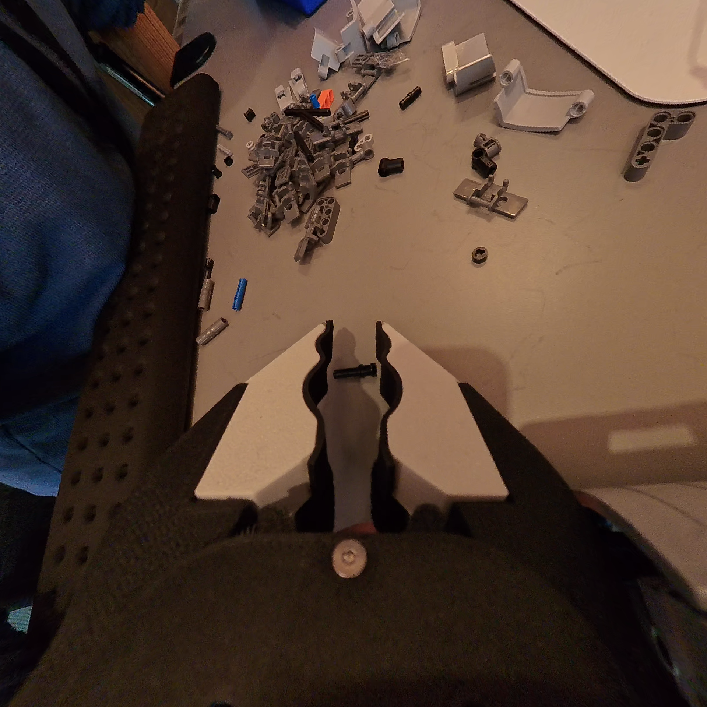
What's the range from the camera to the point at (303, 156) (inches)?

It's 8.3 inches away.

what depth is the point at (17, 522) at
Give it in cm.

Its depth is about 46.1 centimetres.

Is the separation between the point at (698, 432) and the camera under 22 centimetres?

Yes

